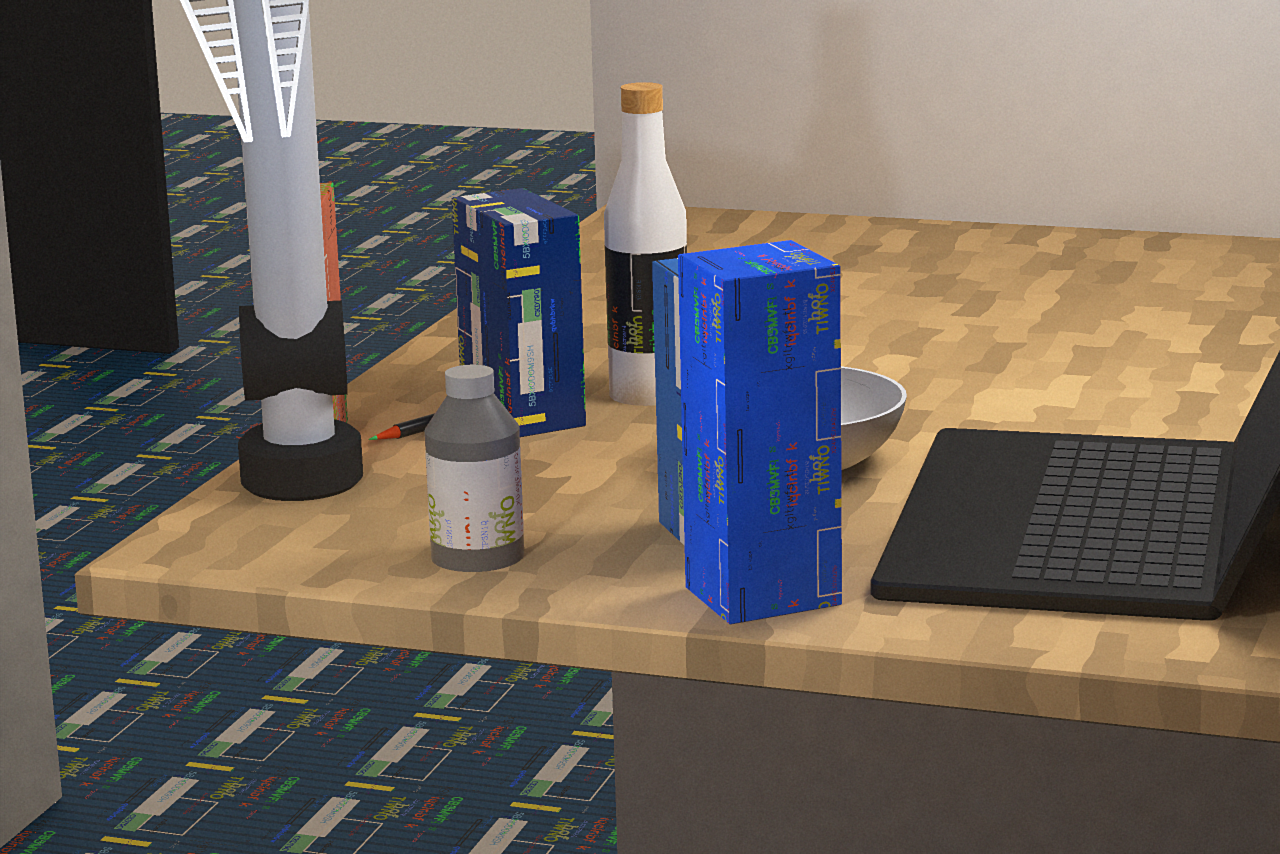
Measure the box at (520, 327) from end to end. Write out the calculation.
True span ≈ 17.9 cm
Endpoints: (514, 189), (526, 435)
Span in the image = sqrt((526 - 514)^2 + (435 - 189)^2) = 246 px
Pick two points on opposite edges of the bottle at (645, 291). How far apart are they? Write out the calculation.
True span ≈ 23.6 cm
Endpoints: (645, 82), (645, 405)
Span in the image = 405 - 82 = 323 px
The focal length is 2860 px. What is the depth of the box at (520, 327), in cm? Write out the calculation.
Distance from the camera = focal length * true span / span in the image = 2860 * 17.9 / 246 = 208.1 cm
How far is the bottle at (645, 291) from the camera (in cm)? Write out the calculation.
Distance from the camera = focal length * true span / span in the image = 2860 * 23.6 / 323 = 209.0 cm
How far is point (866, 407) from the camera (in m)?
1.990
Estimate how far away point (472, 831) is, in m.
3.141
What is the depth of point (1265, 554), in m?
1.770
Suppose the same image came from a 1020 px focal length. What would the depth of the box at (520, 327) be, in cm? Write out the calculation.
Distance from the camera = focal length * true span / span in the image = 1020 * 17.9 / 246 = 74.2 cm
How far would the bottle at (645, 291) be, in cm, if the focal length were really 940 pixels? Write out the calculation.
Distance from the camera = focal length * true span / span in the image = 940 * 23.6 / 323 = 68.7 cm
